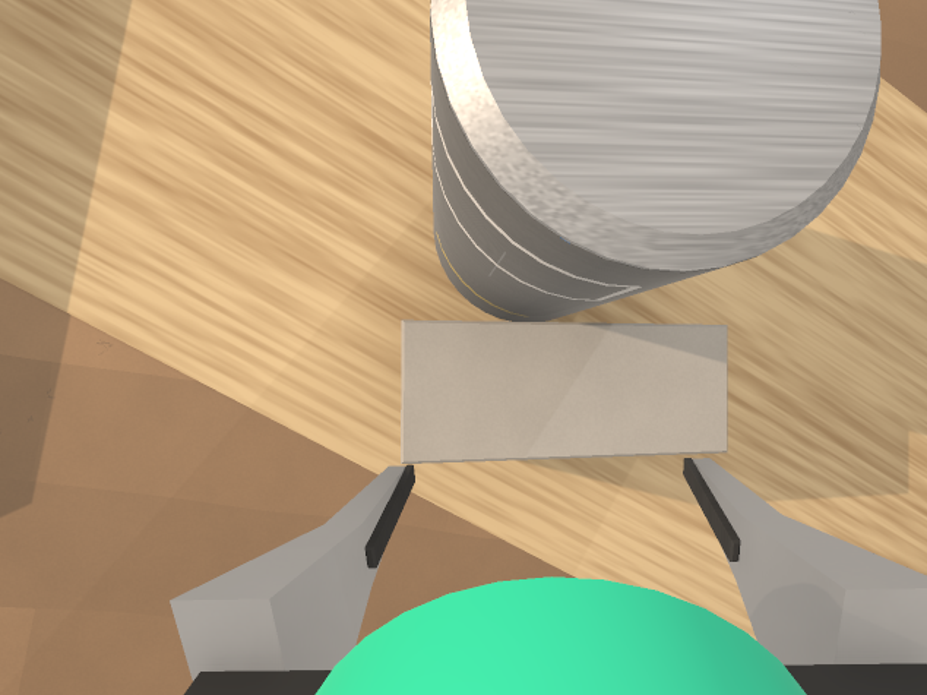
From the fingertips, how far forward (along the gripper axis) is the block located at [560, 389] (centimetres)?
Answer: 1.8 centimetres
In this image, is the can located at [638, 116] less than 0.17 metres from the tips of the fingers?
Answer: Yes
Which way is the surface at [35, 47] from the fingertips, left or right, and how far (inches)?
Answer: 6.3 inches to the left
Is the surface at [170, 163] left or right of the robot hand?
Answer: Left
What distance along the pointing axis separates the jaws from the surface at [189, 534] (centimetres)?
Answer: 2.9 centimetres
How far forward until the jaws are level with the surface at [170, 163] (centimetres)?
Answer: 6.3 centimetres
